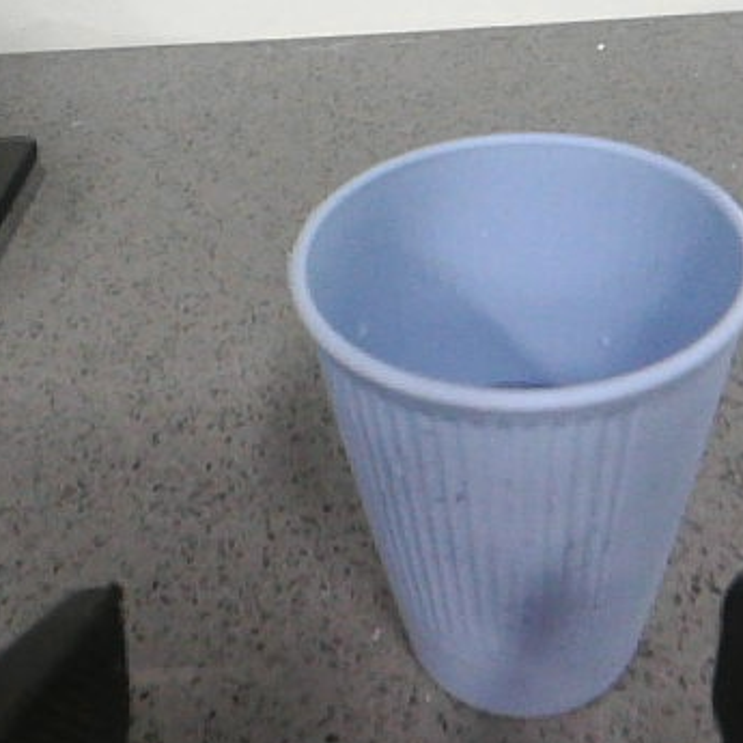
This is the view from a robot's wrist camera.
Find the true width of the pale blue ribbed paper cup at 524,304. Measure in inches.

About 3 inches across.

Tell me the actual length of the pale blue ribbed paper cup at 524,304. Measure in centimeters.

It's about 11 centimeters long.

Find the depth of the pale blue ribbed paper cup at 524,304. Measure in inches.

Its depth is about 9 inches.

